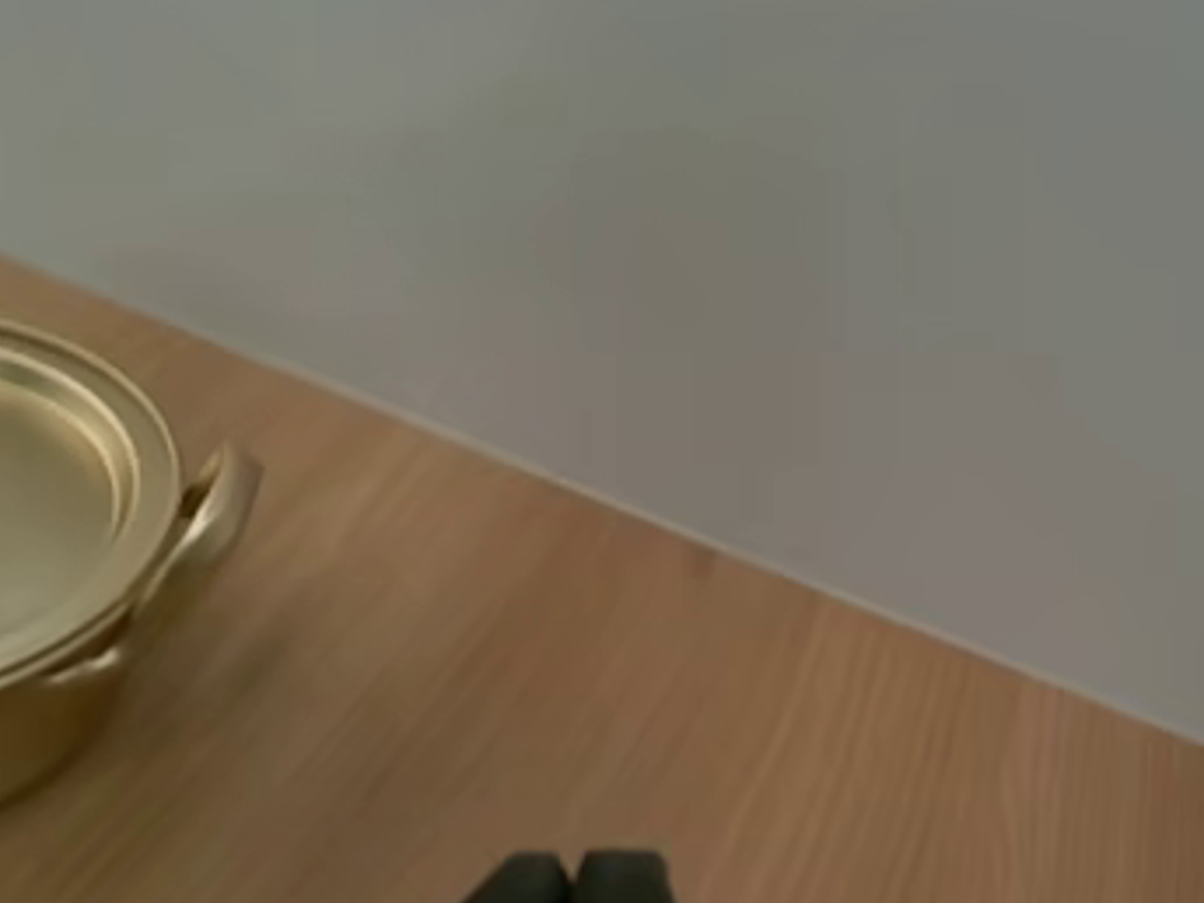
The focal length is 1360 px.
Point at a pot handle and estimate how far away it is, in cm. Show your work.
Position in the image: (218, 502)
Edge pixels: (90, 682), (253, 458)
Size in pixels = sqrt((253 - 90)^2 + (682 - 458)^2) = 277 px
Real size ≈ 7.0 cm
Distance from the camera = focal length * real size / size in pixels = 1360 * 7.0 / 277 = 34.4 cm
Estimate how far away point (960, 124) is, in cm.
40.7
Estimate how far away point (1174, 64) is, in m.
0.378
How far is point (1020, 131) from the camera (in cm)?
40.2
